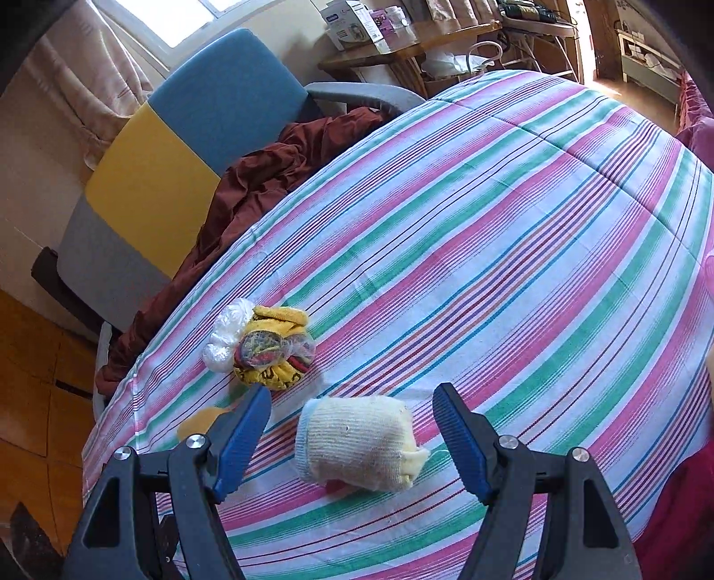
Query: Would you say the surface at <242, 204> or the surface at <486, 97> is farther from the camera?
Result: The surface at <242, 204>.
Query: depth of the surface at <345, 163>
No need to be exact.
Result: About 319 mm.
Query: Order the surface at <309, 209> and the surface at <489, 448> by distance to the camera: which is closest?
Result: The surface at <489, 448>.
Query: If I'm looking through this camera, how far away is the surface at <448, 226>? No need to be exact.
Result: About 210 mm.
